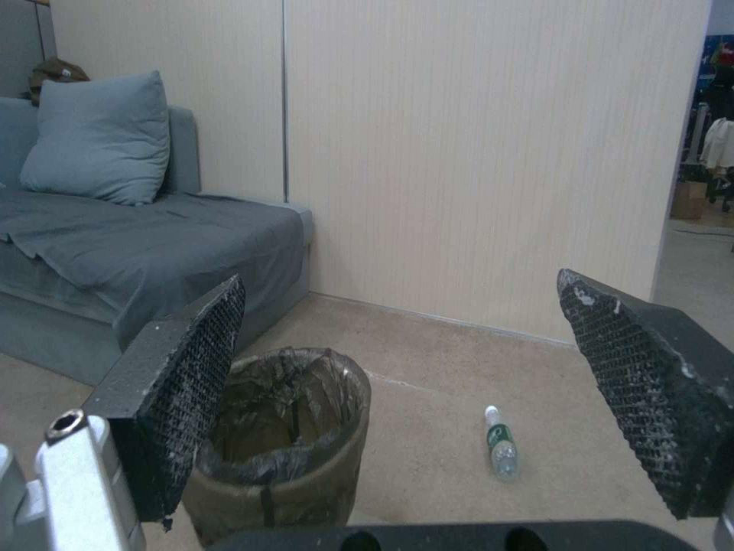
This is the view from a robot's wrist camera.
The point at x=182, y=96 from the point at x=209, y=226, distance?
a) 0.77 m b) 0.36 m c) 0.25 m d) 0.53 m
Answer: a)
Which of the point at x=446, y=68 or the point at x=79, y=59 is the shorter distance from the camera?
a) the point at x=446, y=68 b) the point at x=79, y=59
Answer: a)
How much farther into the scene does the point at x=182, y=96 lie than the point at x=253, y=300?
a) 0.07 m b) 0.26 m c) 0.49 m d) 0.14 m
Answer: c)
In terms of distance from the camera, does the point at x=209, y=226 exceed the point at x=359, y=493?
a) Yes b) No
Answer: a)
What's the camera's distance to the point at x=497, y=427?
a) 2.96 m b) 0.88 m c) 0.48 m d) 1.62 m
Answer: b)
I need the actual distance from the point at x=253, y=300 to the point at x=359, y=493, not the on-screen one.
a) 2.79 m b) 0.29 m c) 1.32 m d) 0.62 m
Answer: d)
